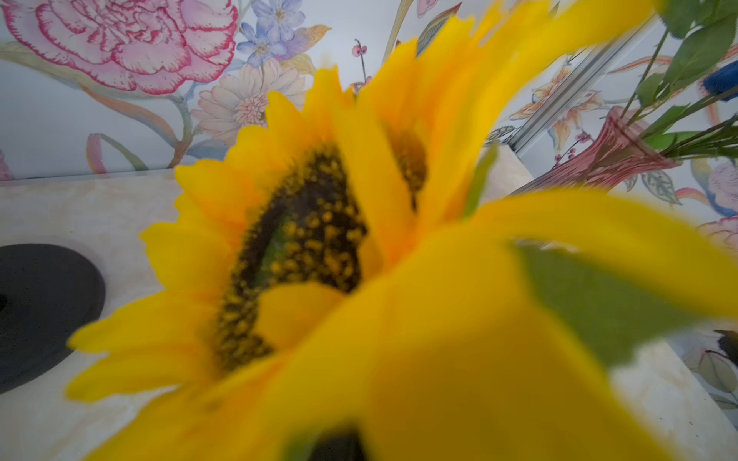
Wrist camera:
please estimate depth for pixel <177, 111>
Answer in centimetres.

Around 28.8 centimetres.

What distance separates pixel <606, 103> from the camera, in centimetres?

Around 53.7 centimetres.

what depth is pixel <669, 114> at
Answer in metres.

Around 0.285 metres.

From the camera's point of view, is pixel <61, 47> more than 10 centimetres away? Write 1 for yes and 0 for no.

1

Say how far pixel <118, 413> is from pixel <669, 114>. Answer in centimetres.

Around 59.3 centimetres.

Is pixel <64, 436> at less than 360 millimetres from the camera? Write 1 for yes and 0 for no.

1

